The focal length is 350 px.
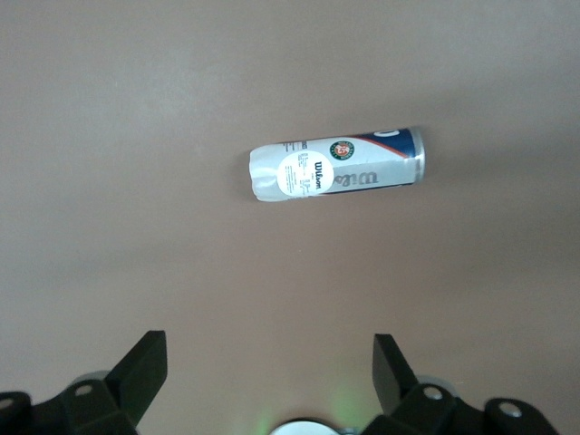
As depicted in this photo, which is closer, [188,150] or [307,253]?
[188,150]

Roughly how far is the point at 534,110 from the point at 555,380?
1.562ft

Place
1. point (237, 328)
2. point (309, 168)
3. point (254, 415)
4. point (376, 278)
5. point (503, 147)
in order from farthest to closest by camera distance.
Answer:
point (254, 415) → point (237, 328) → point (376, 278) → point (503, 147) → point (309, 168)

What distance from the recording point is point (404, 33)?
44.8 cm

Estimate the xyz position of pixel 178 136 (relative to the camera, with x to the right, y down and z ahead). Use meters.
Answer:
(-0.162, -0.121, 0.498)

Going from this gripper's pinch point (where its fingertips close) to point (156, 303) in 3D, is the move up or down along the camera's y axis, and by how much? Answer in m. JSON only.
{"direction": "down", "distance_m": 0.075}

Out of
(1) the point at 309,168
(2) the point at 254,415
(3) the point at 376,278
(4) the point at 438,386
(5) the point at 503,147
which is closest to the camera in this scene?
(4) the point at 438,386

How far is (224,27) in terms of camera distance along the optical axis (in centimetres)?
45.1

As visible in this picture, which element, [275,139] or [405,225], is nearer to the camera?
[275,139]

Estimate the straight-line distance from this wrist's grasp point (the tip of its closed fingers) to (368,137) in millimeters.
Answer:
339

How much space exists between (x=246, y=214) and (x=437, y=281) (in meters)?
0.322

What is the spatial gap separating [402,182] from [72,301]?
568 mm

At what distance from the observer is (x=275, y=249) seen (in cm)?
55.1

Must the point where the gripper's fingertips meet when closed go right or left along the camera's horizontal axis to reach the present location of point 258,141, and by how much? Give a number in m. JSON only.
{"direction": "left", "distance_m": 0.038}

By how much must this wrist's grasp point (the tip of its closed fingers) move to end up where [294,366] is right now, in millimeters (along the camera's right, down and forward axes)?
(14, 196, 460)

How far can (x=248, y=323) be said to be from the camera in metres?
0.597

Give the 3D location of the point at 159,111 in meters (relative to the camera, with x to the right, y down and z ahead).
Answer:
(-0.186, -0.154, 0.487)

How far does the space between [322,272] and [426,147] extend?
24.3 cm

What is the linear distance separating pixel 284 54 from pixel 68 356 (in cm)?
63.5

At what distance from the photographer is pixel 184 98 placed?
481 mm

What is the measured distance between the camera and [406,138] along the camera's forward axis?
434 mm

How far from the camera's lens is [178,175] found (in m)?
0.517

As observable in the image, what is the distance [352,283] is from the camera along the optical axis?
0.566 metres

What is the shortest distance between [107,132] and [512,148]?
1.886 feet

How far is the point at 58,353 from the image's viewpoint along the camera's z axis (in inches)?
24.86

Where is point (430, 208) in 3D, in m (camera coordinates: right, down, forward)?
(0.204, -0.019, 0.523)
